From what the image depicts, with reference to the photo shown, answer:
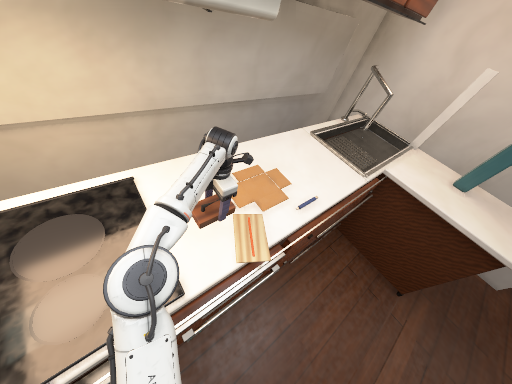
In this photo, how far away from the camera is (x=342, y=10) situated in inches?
64.07

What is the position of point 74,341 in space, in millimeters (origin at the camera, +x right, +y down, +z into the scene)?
(-465, 383, 474)

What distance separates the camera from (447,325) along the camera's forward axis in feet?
5.46

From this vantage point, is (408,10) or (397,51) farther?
(397,51)

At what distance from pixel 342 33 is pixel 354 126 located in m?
0.85

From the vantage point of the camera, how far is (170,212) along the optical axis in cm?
29.2

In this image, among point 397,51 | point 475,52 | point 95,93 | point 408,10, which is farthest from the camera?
point 397,51

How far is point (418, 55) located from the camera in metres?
1.90

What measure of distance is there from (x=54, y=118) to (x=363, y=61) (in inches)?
117.24

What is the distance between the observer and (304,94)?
202.3 cm

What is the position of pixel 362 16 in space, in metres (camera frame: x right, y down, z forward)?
(1.045, -1.721, 1.814)

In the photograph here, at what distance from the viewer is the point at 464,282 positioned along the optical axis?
2.01 metres

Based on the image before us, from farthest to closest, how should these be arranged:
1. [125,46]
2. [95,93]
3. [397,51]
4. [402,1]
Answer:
[397,51] > [402,1] > [95,93] > [125,46]

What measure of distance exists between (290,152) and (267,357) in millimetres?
1393

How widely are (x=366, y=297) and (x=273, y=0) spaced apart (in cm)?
208.9

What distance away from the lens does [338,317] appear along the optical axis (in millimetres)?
1504

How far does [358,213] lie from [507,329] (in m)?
1.82

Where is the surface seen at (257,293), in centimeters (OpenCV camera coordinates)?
(1.2, 81.4, 148.3)

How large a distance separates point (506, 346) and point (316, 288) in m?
1.81

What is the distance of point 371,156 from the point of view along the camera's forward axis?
63.43 inches

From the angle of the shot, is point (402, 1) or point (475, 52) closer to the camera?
point (402, 1)

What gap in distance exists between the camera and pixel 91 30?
0.83m

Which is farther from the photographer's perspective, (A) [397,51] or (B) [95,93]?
(A) [397,51]
